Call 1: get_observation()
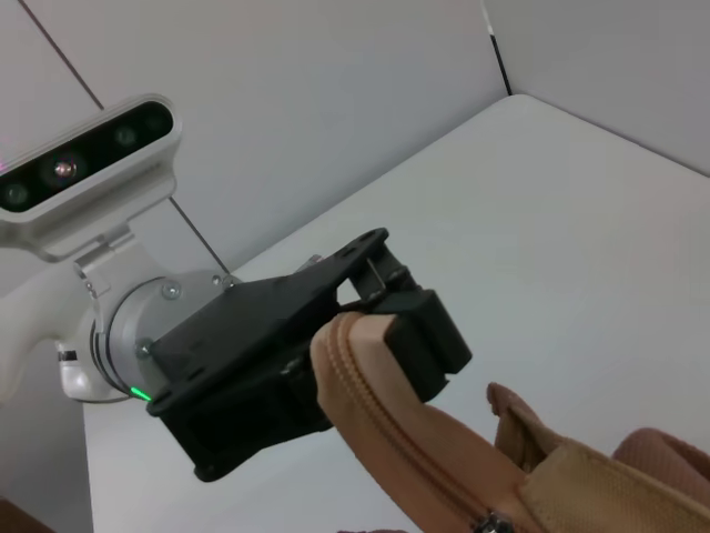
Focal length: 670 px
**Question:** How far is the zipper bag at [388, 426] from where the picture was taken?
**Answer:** The camera's distance to the zipper bag at [388, 426] comes out to 14.1 cm.

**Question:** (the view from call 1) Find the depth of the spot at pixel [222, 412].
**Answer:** The z-distance from the camera to the spot at pixel [222, 412] is 18.0 cm.

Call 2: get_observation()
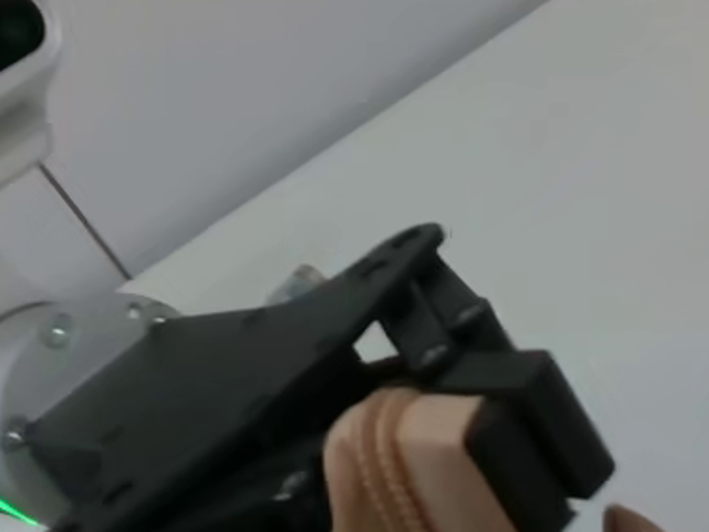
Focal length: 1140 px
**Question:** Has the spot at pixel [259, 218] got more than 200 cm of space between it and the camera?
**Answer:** No

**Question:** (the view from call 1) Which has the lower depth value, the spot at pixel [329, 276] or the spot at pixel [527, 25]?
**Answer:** When the spot at pixel [329, 276] and the spot at pixel [527, 25] are compared by distance to the camera, the closer is the spot at pixel [329, 276].

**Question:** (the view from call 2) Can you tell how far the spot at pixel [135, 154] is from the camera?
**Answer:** Judging by eye, the spot at pixel [135, 154] is 76.6 cm from the camera.

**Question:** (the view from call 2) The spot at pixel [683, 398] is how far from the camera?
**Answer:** In camera coordinates, the spot at pixel [683, 398] has a depth of 50.7 cm.

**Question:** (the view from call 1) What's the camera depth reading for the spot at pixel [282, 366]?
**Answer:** The depth of the spot at pixel [282, 366] is 17.0 cm.

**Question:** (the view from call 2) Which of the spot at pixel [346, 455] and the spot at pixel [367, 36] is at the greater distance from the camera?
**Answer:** As for the spot at pixel [346, 455] and the spot at pixel [367, 36], the farther away is the spot at pixel [367, 36].

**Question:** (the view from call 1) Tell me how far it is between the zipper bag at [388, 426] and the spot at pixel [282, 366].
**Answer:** Measured in 3D, the distance from the zipper bag at [388, 426] to the spot at pixel [282, 366] is 4.0 cm.

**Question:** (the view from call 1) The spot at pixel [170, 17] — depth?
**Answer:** The picture puts the spot at pixel [170, 17] at a depth of 65.5 cm.

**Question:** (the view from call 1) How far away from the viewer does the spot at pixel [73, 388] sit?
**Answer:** The spot at pixel [73, 388] has a depth from the camera of 39.0 cm.

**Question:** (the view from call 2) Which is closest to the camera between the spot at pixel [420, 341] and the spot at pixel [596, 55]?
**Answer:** In the comparison between the spot at pixel [420, 341] and the spot at pixel [596, 55], the closer to the camera is the spot at pixel [420, 341].

